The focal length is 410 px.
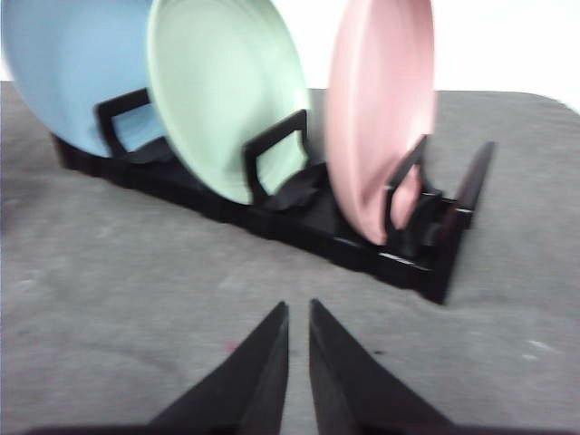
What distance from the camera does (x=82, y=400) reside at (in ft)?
0.71

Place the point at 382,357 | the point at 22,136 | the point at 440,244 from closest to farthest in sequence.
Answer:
the point at 382,357, the point at 440,244, the point at 22,136

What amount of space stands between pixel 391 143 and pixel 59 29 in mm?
326

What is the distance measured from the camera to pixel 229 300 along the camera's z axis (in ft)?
0.93

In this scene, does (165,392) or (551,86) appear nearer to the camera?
(165,392)

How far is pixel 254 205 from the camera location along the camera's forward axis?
34.1 cm

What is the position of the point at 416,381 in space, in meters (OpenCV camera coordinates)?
(0.068, 0.094, 0.236)

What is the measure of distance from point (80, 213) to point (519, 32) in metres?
0.68

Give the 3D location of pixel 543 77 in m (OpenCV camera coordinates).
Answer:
(0.411, -0.233, 0.689)

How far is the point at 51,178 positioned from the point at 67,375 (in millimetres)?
256

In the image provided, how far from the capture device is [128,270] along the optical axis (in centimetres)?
30.7

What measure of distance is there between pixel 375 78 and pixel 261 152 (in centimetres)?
10.8

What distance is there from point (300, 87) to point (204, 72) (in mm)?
112

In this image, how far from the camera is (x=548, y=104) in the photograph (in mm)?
664

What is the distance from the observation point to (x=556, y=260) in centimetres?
33.1

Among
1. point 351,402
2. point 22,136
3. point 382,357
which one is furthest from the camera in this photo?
point 22,136

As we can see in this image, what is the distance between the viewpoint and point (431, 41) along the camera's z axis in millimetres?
356

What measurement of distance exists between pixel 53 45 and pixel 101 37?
0.05 metres

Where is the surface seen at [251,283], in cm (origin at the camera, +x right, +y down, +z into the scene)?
(-3.4, 4.9, 29.9)

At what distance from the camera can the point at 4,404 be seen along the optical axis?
0.693ft

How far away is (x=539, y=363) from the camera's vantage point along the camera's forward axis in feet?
0.81

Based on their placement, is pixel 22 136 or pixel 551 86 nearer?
pixel 22 136

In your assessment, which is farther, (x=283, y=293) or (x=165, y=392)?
(x=283, y=293)
